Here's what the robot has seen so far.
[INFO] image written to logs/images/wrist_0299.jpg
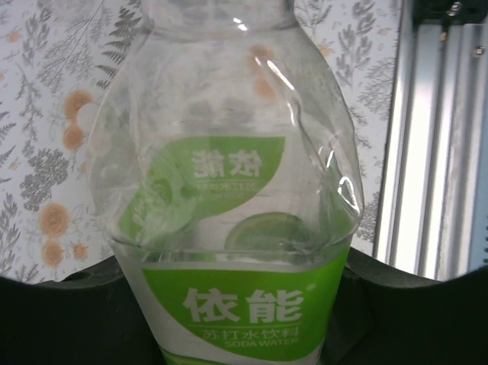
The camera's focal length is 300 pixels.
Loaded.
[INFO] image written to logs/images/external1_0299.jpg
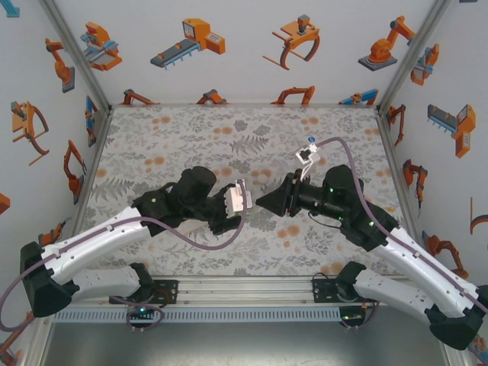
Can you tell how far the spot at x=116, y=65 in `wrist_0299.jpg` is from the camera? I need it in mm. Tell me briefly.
Looks like 371 millimeters.
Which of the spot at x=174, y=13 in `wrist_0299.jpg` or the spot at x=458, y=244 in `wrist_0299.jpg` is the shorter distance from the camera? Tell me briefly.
the spot at x=458, y=244 in `wrist_0299.jpg`
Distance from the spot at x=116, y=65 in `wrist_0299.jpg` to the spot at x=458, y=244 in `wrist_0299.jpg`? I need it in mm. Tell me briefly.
roughly 438 millimeters
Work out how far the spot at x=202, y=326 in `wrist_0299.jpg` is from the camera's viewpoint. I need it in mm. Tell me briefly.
The depth is 71 millimeters.
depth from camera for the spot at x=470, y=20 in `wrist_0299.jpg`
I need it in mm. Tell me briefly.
Depth: 310 millimeters.
